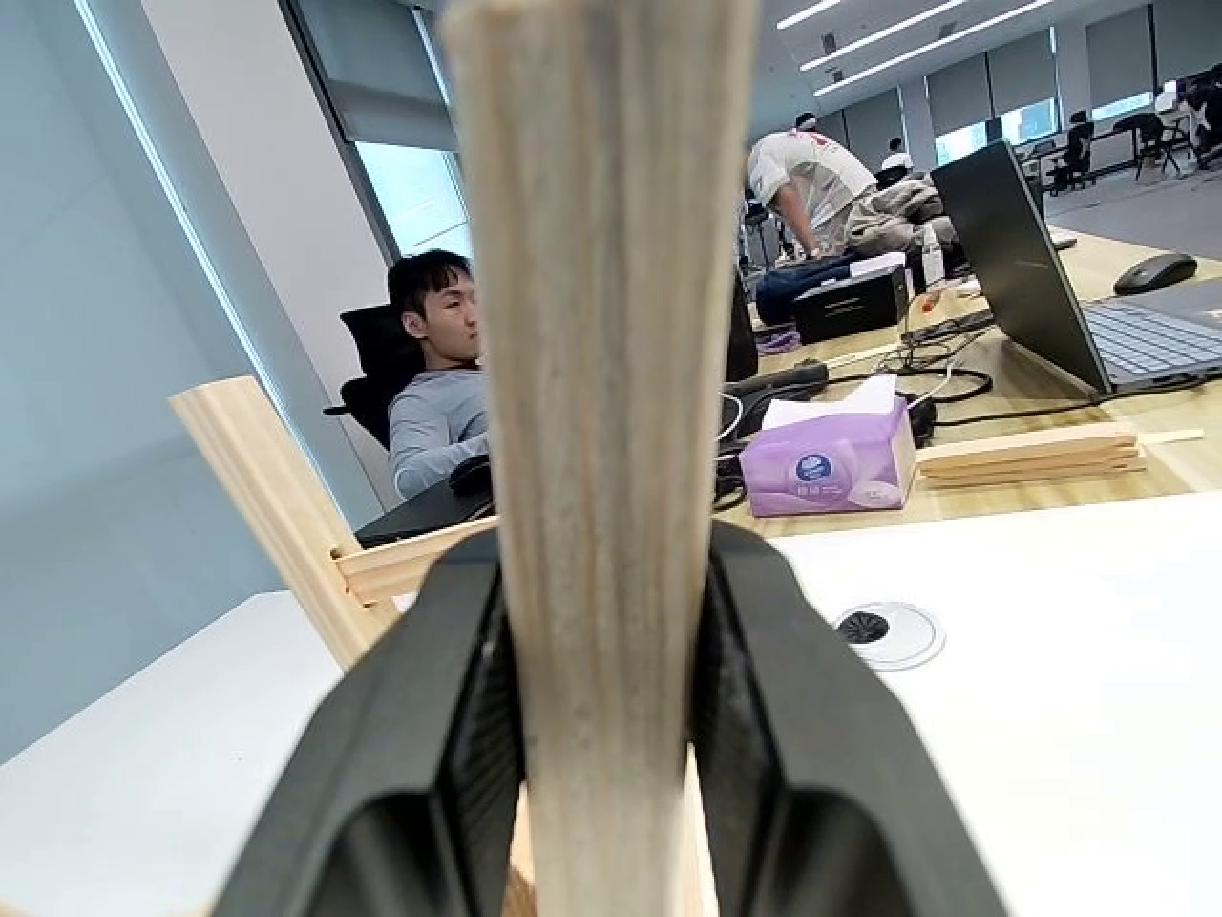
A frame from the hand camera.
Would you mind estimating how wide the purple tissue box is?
7.6 cm
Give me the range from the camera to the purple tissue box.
45.0 cm
